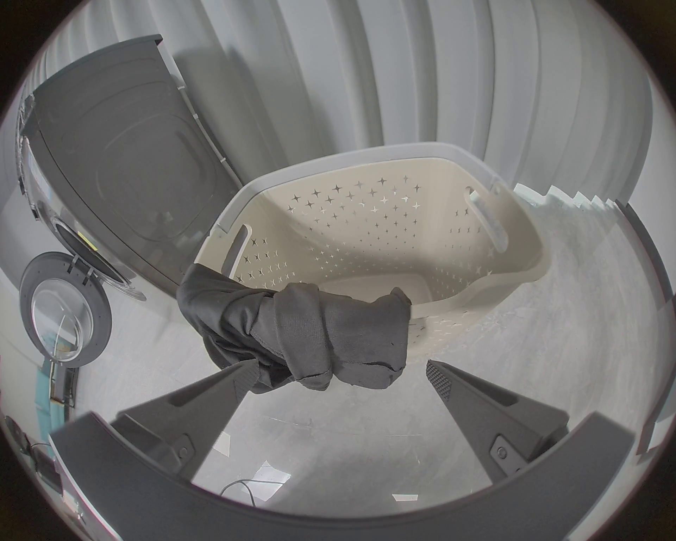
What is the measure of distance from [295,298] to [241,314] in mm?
53

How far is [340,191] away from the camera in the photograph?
0.318 m

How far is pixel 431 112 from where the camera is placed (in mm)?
420

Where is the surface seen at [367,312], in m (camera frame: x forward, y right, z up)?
(0.142, 0.023, -0.034)

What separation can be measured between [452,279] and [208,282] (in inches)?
15.51

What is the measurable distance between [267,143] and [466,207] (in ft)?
2.029

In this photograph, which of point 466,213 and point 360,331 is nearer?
point 360,331

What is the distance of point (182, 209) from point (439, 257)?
59.3 centimetres

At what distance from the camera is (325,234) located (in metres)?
0.408

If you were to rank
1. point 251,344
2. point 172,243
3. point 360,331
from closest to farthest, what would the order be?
point 360,331 < point 251,344 < point 172,243

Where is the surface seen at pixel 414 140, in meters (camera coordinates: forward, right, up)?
(0.483, 0.242, 0.412)

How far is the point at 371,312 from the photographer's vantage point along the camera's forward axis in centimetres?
14.2

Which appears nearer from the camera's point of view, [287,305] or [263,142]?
[287,305]

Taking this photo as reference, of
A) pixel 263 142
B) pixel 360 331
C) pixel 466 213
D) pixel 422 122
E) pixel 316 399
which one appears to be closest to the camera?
pixel 360 331

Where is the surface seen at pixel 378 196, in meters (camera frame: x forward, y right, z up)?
(0.320, 0.075, 0.136)

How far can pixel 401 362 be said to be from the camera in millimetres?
152

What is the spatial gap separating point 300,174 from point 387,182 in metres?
0.154

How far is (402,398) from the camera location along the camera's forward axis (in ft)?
1.115

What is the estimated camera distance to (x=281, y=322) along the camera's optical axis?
14.7 cm

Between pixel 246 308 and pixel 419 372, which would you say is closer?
pixel 246 308

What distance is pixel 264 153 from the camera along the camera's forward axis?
0.550m

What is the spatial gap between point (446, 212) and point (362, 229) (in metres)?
0.174

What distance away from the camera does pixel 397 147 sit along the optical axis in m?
0.251
